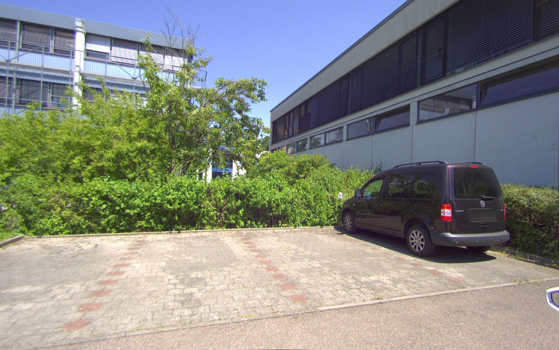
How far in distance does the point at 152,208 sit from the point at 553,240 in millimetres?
9257

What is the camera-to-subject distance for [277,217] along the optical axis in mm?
9311

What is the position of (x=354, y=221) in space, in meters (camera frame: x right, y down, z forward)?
(2.05, 1.21, 8.09)

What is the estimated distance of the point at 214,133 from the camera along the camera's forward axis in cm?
1052

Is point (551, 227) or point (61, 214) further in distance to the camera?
point (61, 214)

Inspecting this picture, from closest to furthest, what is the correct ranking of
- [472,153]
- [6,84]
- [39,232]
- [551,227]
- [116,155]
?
[551,227] < [39,232] < [116,155] < [472,153] < [6,84]

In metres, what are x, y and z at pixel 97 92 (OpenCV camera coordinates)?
(-5.59, -2.48, 8.69)

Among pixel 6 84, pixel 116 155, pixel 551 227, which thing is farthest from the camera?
pixel 6 84

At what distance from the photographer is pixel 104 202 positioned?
744 cm

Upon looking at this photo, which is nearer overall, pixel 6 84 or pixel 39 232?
pixel 39 232

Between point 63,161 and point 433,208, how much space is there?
9.23 m

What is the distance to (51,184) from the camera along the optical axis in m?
7.32

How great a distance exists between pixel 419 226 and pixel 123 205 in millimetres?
7033

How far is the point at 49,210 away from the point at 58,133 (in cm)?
220

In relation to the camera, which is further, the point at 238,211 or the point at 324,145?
the point at 324,145

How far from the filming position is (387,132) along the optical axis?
551 inches

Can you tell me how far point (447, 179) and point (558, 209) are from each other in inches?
95.5

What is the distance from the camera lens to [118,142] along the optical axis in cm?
749

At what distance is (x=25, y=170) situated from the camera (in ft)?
26.7

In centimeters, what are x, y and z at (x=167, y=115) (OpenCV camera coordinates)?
(-333, -174, 836)

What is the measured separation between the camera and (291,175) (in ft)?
56.9

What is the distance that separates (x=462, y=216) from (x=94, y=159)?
9047 millimetres

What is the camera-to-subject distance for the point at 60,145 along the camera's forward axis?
8353 mm
